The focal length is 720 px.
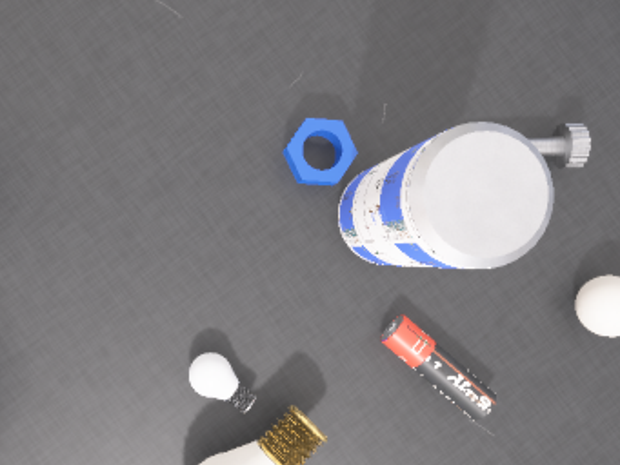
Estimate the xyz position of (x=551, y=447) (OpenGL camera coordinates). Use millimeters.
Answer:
(130, -118, -408)

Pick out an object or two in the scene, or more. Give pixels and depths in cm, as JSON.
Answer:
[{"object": "bulb", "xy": [219, 380], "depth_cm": 35.8}, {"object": "nut", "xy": [339, 142], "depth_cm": 38.0}, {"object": "battery", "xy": [439, 367], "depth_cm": 38.0}, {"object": "can", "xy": [451, 202], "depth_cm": 26.3}]

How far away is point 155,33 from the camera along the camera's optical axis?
380 mm

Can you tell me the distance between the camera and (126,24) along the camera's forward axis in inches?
14.86

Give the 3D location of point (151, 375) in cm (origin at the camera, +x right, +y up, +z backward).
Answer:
(-8.5, -7.6, -37.3)

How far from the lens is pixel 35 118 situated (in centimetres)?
36.8

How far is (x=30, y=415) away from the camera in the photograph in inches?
14.25

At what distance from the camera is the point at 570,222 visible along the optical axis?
0.414 meters

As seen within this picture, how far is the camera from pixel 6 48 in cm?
36.7

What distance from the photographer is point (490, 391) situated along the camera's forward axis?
0.388 metres

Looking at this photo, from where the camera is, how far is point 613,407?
414mm
